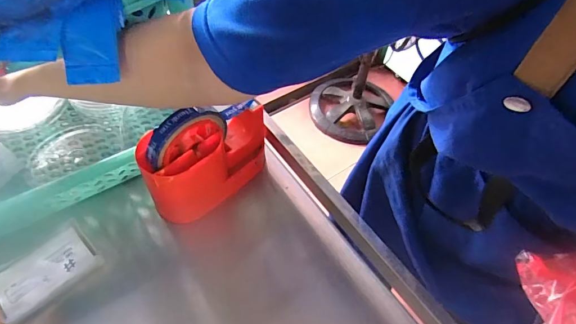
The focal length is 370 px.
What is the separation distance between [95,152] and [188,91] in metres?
0.260

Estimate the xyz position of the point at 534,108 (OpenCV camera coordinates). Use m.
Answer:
(0.146, -0.032, 0.220)

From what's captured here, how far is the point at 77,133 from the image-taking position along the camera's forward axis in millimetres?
493

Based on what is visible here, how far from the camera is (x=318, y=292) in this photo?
42.6cm

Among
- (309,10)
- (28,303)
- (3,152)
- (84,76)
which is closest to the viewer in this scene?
(309,10)

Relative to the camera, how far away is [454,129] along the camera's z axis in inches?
11.24

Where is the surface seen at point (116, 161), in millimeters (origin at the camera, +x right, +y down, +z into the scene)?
(-192, -1, 409)

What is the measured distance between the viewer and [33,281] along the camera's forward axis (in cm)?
37.3

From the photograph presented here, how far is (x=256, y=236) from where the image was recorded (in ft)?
1.464

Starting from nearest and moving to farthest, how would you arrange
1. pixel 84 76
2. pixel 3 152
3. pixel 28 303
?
1. pixel 84 76
2. pixel 28 303
3. pixel 3 152

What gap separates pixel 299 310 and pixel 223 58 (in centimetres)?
29.6

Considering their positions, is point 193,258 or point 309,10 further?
point 193,258

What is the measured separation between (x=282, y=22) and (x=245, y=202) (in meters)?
0.281

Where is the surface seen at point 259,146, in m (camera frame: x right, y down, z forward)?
(-0.037, -0.020, 0.460)

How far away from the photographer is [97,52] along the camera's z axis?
0.898ft

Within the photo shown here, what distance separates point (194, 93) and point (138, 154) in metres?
0.119

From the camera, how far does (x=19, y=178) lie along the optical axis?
1.467 ft

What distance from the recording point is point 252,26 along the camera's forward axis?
0.229 metres

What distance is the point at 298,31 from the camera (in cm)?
22.3

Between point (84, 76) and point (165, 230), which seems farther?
point (165, 230)

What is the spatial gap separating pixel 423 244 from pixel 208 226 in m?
0.293

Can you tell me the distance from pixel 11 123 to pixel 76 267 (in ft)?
1.042

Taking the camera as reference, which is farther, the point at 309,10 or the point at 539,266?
the point at 539,266
